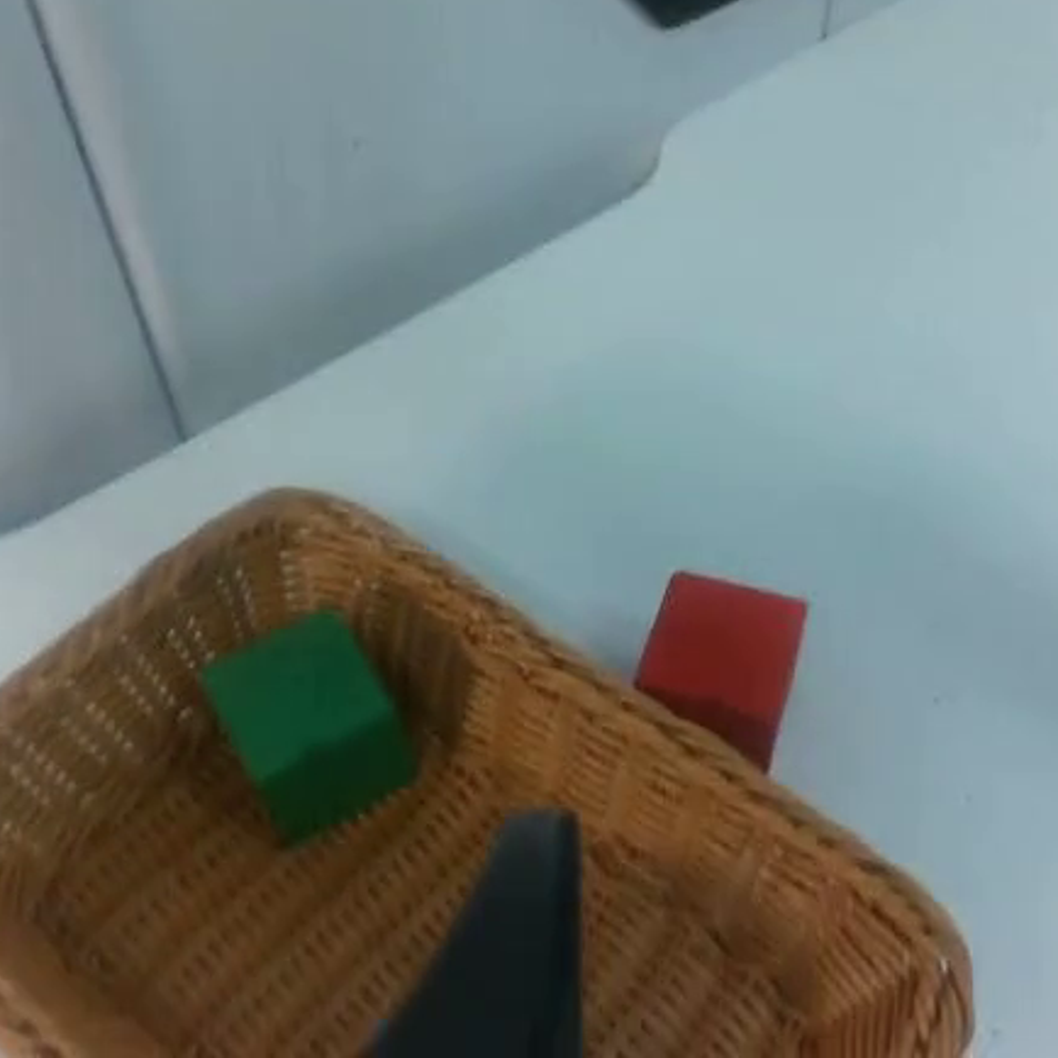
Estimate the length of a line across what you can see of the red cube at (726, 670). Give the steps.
Real size ≈ 4.9 cm
Opposite edges: (644, 649), (790, 688)
Apparent size = sqrt((790 - 644)^2 + (688 - 649)^2) = 151 px
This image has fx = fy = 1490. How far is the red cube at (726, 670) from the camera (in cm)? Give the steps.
Depth = focal length * real size / apparent size = 1490 * 4.9 / 151 = 48.4 cm
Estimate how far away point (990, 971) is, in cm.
47.7
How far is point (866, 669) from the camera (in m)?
0.549
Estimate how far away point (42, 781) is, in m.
0.490
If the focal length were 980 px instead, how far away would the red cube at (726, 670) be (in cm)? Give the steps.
Depth = focal length * real size / apparent size = 980 * 4.9 / 151 = 31.8 cm
